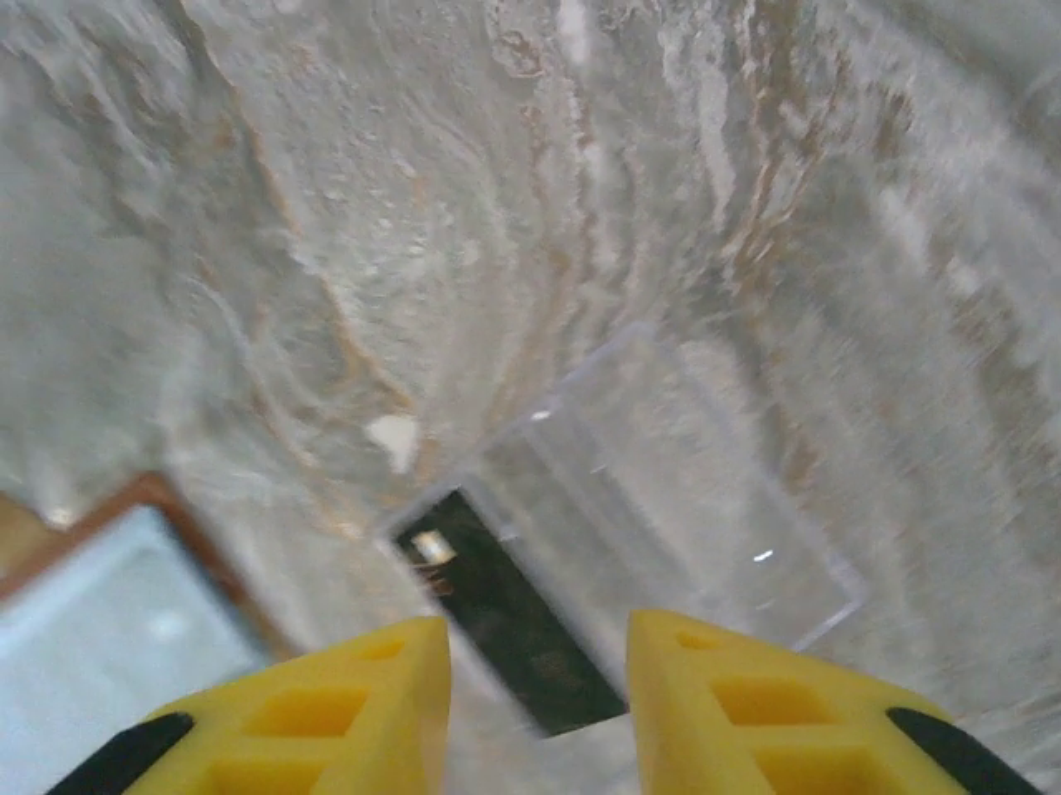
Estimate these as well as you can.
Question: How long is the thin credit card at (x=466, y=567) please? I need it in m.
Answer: 0.083 m, roughly.

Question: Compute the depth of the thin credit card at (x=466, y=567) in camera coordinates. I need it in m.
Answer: It's about 0.202 m away.

